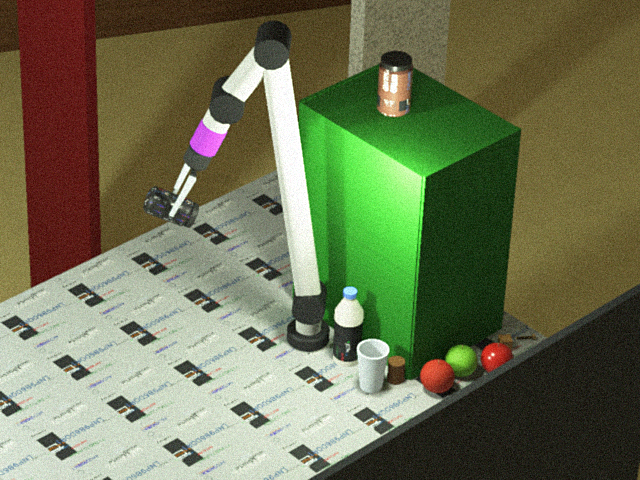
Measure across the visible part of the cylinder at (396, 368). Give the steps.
Physical size ≈ 6.4 cm
Opposite edges: (396, 356), (396, 384)
Apparent size = 384 - 356 = 28 px
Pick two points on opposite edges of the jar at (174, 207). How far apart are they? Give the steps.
Physical size ≈ 12.0 cm
Opposite edges: (146, 197), (196, 216)
Apparent size = sqrt((196 - 146)^2 + (216 - 197)^2) = 53 px
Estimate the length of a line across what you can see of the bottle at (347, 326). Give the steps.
Physical size ≈ 6.4 cm
Opposite edges: (334, 326), (362, 327)
Apparent size = sqrt((362 - 334)^2 + (327 - 326)^2) = 28 px
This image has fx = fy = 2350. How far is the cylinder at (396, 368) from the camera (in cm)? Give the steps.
Depth = focal length * physical size / apparent size = 2350 * 6.4 / 28 = 537.1 cm
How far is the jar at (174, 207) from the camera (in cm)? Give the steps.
Depth = focal length * physical size / apparent size = 2350 * 12.0 / 53 = 532.1 cm
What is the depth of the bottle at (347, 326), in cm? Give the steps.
Depth = focal length * physical size / apparent size = 2350 * 6.4 / 28 = 537.1 cm
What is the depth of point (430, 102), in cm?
529.6
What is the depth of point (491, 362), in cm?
535.7
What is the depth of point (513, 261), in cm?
738.7
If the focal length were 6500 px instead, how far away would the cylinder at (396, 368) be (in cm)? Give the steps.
Depth = focal length * physical size / apparent size = 6500 * 6.4 / 28 = 1485.7 cm
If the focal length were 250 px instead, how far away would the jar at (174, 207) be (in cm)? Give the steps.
Depth = focal length * physical size / apparent size = 250 * 12.0 / 53 = 56.6 cm
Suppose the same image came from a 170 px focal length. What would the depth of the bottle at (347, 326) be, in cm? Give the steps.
Depth = focal length * physical size / apparent size = 170 * 6.4 / 28 = 38.9 cm
